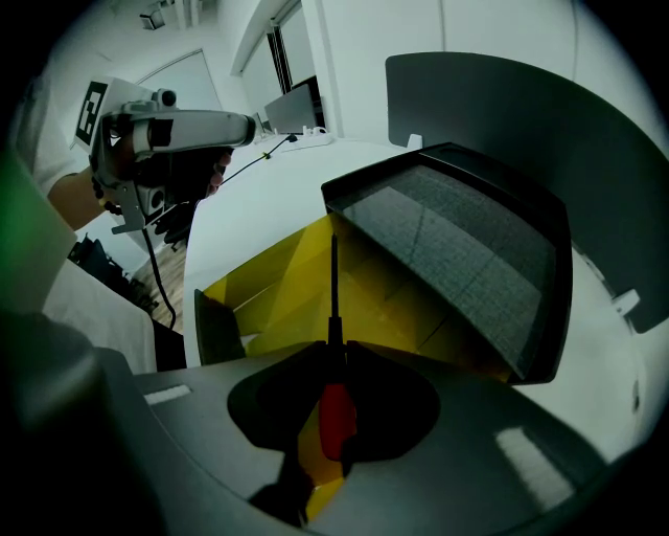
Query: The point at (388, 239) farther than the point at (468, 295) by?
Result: The point at (388, 239) is farther from the camera than the point at (468, 295) by 3.4 centimeters.
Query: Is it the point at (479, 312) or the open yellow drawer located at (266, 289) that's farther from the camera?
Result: In terms of distance to the camera, between the point at (479, 312) and the open yellow drawer located at (266, 289) the larger belongs to the open yellow drawer located at (266, 289).
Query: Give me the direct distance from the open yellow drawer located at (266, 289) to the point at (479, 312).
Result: The Euclidean distance from the open yellow drawer located at (266, 289) to the point at (479, 312) measures 18.9 centimeters.
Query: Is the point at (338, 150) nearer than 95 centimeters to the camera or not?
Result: yes
